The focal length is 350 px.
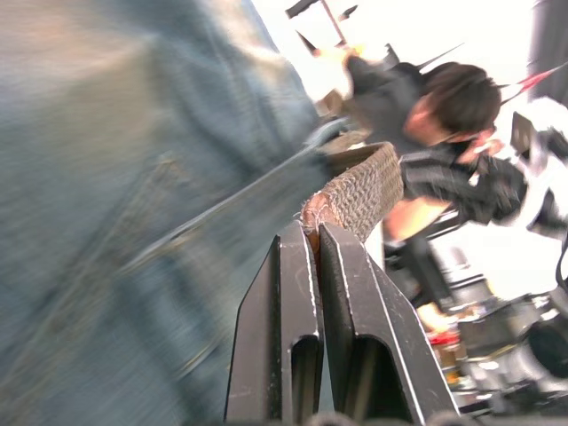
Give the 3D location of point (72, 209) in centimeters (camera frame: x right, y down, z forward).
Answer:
(-7.0, -0.1, 11.5)

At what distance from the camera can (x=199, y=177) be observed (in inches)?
6.93

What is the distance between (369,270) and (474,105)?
1.002 metres

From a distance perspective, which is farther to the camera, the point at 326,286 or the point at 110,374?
the point at 110,374

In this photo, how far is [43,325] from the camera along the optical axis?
0.098 m

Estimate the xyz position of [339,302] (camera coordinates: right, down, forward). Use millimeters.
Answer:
(11, 17, 66)

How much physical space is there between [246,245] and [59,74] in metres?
0.110

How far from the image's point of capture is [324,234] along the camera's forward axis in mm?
88

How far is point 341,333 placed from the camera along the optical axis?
0.064 m

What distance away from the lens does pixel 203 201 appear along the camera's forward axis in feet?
0.564

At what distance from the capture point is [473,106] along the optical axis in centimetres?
90.2

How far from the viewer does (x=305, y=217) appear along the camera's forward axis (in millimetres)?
103

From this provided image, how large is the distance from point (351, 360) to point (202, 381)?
3.38 inches

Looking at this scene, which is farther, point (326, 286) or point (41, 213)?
point (41, 213)

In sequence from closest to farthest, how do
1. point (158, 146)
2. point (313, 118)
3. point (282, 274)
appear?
1. point (282, 274)
2. point (158, 146)
3. point (313, 118)

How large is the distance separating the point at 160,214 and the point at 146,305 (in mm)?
39

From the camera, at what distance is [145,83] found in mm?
170

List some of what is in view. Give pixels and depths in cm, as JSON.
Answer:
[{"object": "person", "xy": [443, 98], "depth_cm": 92.5}]
